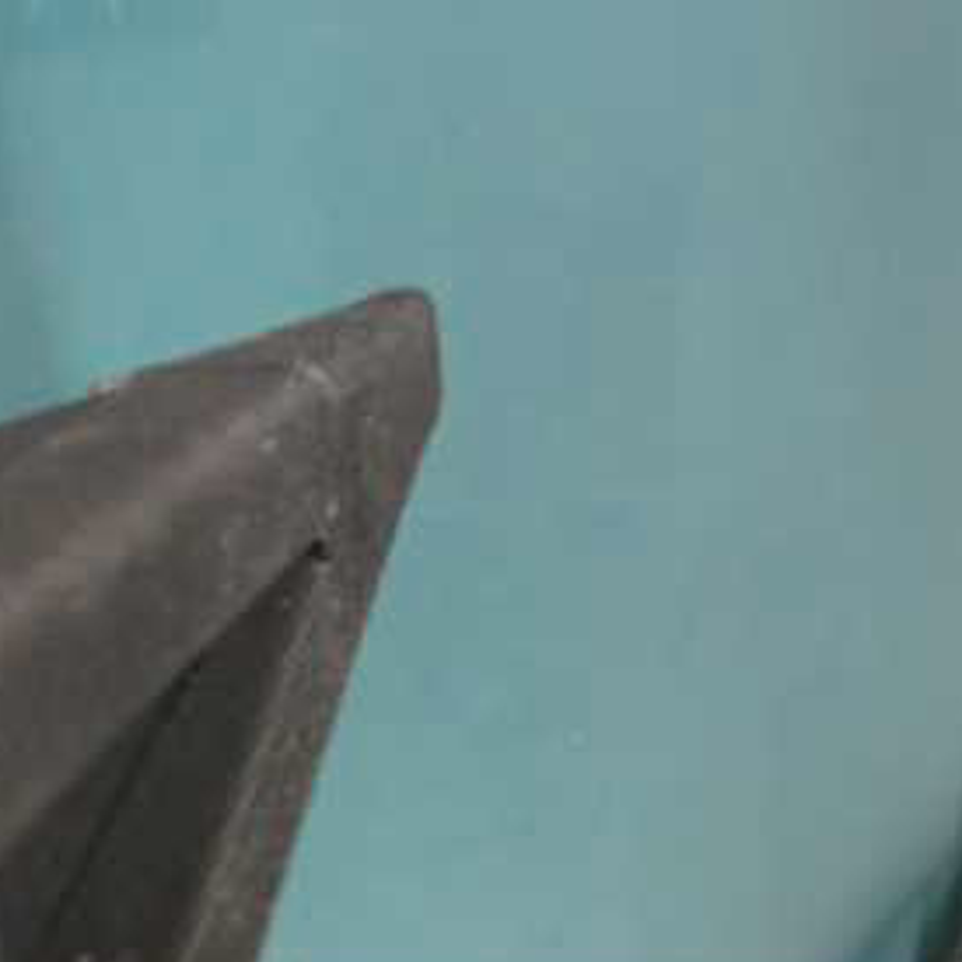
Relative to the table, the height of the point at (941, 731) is 0.0 cm.
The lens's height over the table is 27.7 cm.
